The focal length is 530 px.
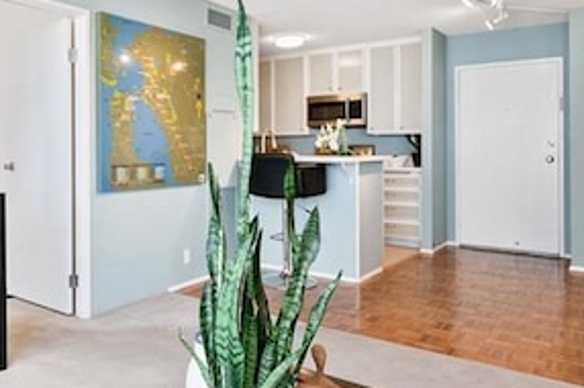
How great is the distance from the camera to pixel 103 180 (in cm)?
331

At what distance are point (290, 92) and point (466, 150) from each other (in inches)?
81.2

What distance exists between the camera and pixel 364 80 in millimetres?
6422

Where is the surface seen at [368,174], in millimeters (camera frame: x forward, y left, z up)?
(4797, -585, 186)

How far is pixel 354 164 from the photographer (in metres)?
4.47

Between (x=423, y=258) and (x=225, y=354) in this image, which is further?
(x=423, y=258)

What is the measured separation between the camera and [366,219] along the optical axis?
15.6 ft

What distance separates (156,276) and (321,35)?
10.9 feet

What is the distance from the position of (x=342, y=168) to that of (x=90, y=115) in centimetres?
218

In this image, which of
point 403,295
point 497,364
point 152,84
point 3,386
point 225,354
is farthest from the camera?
point 403,295

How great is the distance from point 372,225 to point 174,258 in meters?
1.77

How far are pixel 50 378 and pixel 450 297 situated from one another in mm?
2952

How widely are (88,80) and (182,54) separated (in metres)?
0.95

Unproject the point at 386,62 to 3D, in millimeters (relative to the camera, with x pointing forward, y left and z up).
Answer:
(6302, -989, 1510)

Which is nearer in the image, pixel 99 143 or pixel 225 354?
pixel 225 354

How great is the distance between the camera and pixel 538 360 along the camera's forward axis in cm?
315

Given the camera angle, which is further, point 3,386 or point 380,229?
point 380,229

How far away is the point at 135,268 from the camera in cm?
368

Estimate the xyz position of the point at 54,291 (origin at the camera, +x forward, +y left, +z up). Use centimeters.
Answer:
(341, 163, -66)

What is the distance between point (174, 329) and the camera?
3.18 meters

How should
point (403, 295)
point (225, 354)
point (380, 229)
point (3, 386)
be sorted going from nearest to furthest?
point (225, 354) → point (3, 386) → point (403, 295) → point (380, 229)

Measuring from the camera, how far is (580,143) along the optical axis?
546 centimetres

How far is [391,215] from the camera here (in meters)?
6.51
